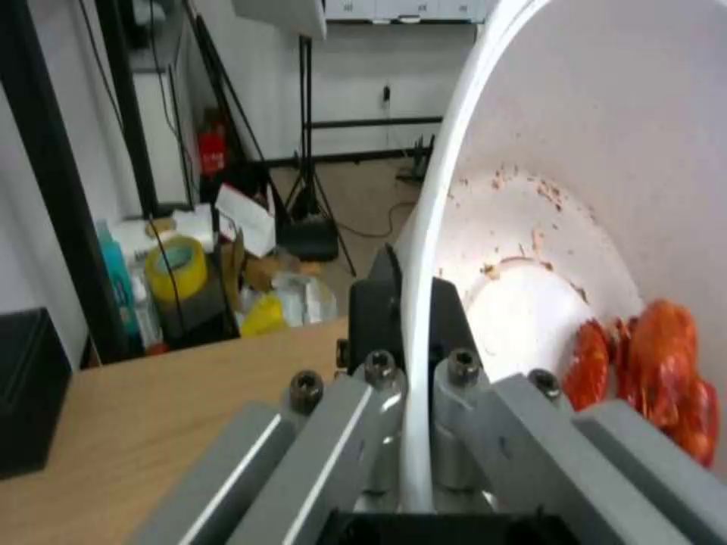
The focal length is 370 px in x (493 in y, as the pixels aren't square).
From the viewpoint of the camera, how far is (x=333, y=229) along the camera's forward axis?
6.781 ft

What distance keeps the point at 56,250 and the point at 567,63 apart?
2.712 feet

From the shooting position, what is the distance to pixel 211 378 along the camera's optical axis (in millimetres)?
535

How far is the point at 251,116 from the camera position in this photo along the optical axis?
98.76 inches

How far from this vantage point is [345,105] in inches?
104.21

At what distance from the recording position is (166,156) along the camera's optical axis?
1457 mm

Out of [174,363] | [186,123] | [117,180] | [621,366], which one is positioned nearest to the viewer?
[621,366]

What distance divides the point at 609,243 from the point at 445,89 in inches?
112.05

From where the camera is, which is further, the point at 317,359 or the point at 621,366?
the point at 317,359

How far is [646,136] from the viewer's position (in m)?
0.22

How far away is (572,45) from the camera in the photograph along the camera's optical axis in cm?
18.5

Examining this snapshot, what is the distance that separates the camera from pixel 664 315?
0.21 meters

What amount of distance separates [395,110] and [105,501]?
2677mm

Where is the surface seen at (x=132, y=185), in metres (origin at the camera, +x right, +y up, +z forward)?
(-0.704, 0.199, 1.089)

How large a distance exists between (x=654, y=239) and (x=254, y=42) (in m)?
2.51

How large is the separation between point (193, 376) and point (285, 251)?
4.570 ft

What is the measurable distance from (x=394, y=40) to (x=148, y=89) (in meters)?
1.73

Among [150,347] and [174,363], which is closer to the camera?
[174,363]

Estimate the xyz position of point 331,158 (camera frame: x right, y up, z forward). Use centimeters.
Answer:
(-25.7, 65.2, 276.0)

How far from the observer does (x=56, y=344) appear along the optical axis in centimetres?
47.9

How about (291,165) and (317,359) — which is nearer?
(317,359)

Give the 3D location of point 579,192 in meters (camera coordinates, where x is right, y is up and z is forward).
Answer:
(0.140, 0.040, 0.238)

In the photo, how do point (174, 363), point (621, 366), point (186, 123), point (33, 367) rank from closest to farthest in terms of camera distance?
point (621, 366) → point (33, 367) → point (174, 363) → point (186, 123)
